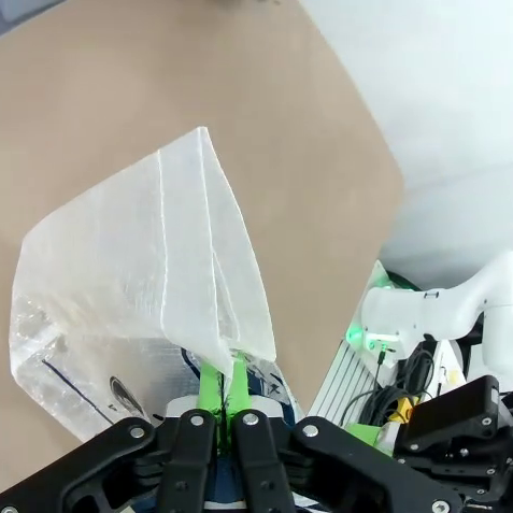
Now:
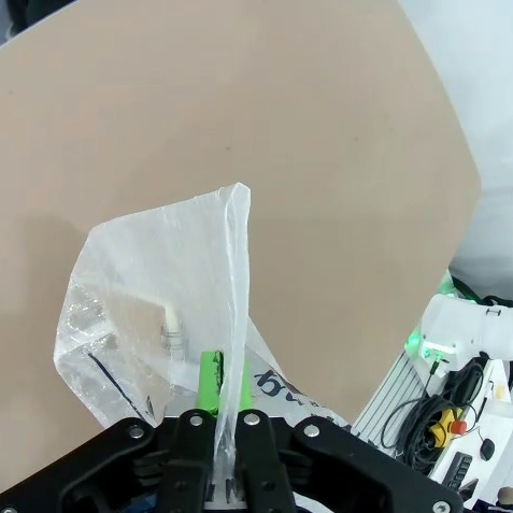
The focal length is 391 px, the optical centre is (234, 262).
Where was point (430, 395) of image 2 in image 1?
[383, 386]
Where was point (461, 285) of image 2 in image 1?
[397, 277]
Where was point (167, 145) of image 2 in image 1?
[98, 156]
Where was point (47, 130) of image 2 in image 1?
out of view
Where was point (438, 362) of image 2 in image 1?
[384, 352]
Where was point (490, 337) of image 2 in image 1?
[432, 319]
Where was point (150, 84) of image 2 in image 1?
[79, 102]
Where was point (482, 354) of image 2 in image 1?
[427, 337]
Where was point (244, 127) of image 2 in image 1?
[167, 137]
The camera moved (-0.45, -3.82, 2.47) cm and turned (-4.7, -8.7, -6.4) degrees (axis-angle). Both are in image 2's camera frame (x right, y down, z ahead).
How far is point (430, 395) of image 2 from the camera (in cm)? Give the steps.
Same point in image 1: (383, 386)
Lens distortion: too large to triangulate
Depth ≈ 82.7 cm
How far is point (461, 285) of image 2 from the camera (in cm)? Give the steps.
Same point in image 1: (397, 277)
Lens distortion: too large to triangulate
Depth ≈ 88.1 cm
